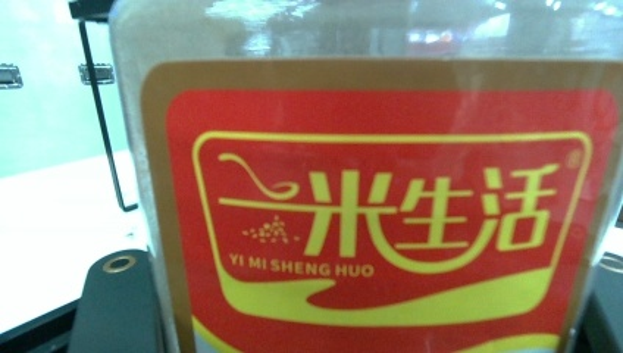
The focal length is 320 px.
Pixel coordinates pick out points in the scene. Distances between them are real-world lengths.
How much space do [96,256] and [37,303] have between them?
0.189 feet

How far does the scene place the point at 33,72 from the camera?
145.5 centimetres

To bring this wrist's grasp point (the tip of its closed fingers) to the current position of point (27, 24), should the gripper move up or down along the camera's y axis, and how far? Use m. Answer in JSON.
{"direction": "up", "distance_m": 0.686}

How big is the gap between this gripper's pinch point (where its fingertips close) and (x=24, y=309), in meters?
0.256

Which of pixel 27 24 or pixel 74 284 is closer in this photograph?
pixel 74 284

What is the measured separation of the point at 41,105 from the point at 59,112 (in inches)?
2.82

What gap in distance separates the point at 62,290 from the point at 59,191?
240 mm

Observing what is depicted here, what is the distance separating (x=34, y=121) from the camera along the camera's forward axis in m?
1.485

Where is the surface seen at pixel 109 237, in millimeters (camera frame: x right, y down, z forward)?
(-200, 61, 315)

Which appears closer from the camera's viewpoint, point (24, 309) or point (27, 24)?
point (24, 309)

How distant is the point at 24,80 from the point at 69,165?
134.2cm

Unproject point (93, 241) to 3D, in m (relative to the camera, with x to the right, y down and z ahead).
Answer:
(-0.211, 0.064, 0.307)

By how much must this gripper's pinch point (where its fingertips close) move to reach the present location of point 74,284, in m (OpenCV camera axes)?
(-0.196, 0.079, 0.138)

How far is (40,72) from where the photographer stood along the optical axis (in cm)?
147.5

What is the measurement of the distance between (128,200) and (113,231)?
65mm

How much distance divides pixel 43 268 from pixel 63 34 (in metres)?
1.754

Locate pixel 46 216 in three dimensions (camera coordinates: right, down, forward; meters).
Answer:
(-0.299, 0.046, 0.358)

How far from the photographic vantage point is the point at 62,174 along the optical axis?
48.7 cm

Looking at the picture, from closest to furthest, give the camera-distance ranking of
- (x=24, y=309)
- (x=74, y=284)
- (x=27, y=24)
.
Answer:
(x=24, y=309)
(x=74, y=284)
(x=27, y=24)

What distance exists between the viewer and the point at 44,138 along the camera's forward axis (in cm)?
152.7

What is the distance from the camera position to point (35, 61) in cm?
145.8

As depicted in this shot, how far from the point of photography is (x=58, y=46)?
151.4 centimetres

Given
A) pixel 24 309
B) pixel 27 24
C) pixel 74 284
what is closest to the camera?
pixel 24 309

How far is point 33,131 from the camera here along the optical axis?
149.0cm

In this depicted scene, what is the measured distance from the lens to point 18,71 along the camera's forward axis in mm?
1417
